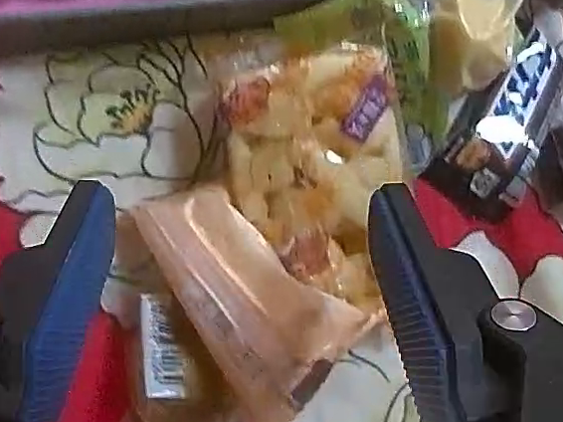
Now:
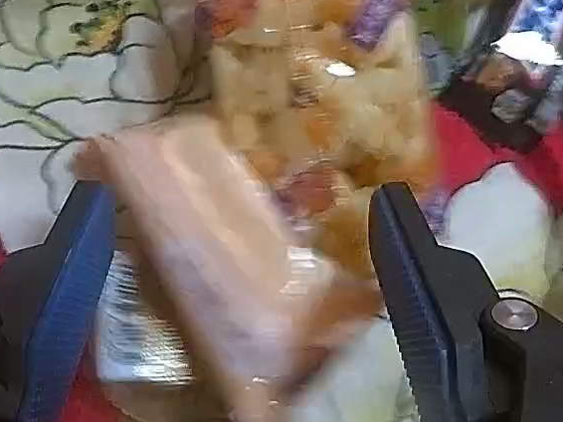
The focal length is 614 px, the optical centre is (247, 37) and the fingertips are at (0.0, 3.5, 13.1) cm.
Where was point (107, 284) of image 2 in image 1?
[147, 318]
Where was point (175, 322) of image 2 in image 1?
[198, 354]
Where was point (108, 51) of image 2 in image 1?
[139, 133]
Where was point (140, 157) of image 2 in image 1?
[165, 218]
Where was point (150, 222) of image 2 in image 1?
[175, 270]
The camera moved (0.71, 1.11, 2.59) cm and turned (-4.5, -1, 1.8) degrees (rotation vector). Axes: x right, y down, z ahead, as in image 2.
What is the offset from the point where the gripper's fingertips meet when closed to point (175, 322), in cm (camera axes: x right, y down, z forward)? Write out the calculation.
In image 1: (198, 354)
Lens distortion: large, but it has little effect on this depth
Without the rotation = (198, 354) rotated by (4.5, 1, -1.8) degrees = (219, 296)
Parallax in x = 219 − 175 = 44 px
Pixels from centre = 219 − 247 = -28 px
Depth = (focal length × move right − pixels from centre × move ahead) ÷ parallax = (614 × 0.71 − (-28) × 2.59) ÷ 44 = (435.94 − (-72.52)) ÷ 44 = 508.46 ÷ 44 = 11.6 cm
Right of the camera ≈ -1.5 cm
Down from the camera ≈ 5.9 cm
Offset = (right, down, depth) − fingertips = (-1.5, 5.9, 11.6) − (0.0, 3.5, 13.1) = (-1.5, 2.4, -1.5) cm
Between the fingers? no
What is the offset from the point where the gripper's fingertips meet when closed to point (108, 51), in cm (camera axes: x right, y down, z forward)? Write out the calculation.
In image 1: (139, 133)
Lens distortion: small
Without the rotation = (139, 133) rotated by (4.5, 1, -1.8) degrees = (153, 87)
Parallax in x = 153 − 108 = 45 px
Pixels from centre = 153 − 247 = -94 px
Depth = (focal length × move right − pixels from centre × move ahead) ÷ parallax = (614 × 0.71 − (-94) × 2.59) ÷ 45 = (435.94 − (-243.46)) ÷ 45 = 679.4 ÷ 45 = 15.1 cm
Right of the camera = (x − centre x) × depth ÷ focal length = (108 − 247) × 15.1 ÷ 614 = -3.4 cm
Down from the camera = (y − centre y) × depth ÷ focal length = (51 − 37) × 15.1 ÷ 614 = 0.3 cm
Offset = (right, down, depth) − fingertips = (-3.4, 0.3, 15.1) − (0.0, 3.5, 13.1) = (-3.4, -3.2, 2.0) cm
Between the fingers? no
